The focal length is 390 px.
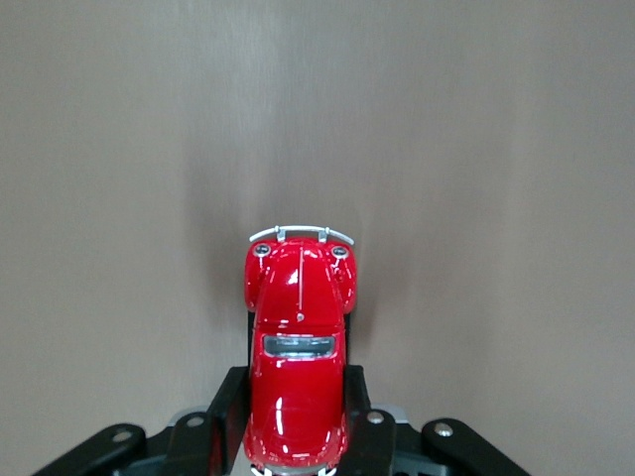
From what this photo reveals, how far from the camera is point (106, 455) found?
10.0 cm

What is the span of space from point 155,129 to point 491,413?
0.200 m

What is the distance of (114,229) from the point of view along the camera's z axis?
16.3 cm

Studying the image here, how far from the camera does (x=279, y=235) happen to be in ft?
0.520

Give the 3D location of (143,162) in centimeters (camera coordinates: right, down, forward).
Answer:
(-7.4, -3.4, 16.1)

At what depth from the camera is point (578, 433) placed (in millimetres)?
187

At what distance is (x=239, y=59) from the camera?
157mm

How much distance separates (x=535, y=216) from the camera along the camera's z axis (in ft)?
0.565

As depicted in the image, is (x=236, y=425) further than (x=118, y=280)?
No

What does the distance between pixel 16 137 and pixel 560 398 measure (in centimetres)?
26.9

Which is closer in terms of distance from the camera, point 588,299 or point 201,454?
point 201,454

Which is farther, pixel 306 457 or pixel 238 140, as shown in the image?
pixel 238 140

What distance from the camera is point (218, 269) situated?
168mm

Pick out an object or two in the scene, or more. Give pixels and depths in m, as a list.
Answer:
- car (298, 327): 0.140 m

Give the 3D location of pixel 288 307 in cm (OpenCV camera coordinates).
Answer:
(-1.2, 2.4, 14.1)

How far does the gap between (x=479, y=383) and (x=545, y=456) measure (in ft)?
0.173

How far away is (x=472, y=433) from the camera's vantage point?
10.7cm

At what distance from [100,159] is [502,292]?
18.5 centimetres
